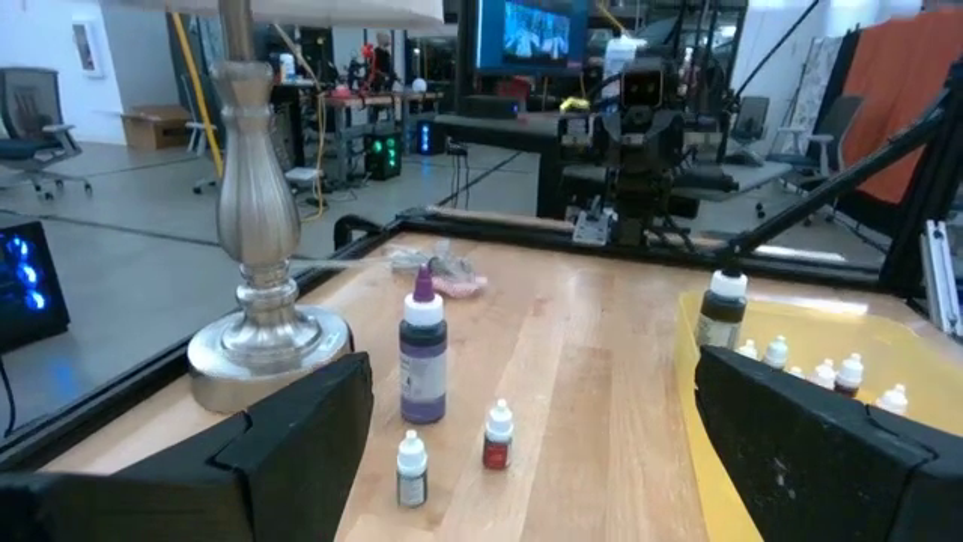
Question: Is the pale whitish cap at pixel (828, 371) within the 60 cm mark from the gripper's fingertips when measured in a straight line?
Answer: yes

Question: Consider the small bottle at pixel (413, 456). Is the white cap at pixel (894, 398) to its right or its left in the image?
Answer: right

Question: Is the white cap at pixel (894, 398) positioned on the right or on the left of the purple bottle at pixel (423, 330), as seen in the image?
Answer: right

Question: Moving the gripper 30 cm ahead, are its fingertips carried past the small bottle at pixel (413, 456)?
Answer: yes

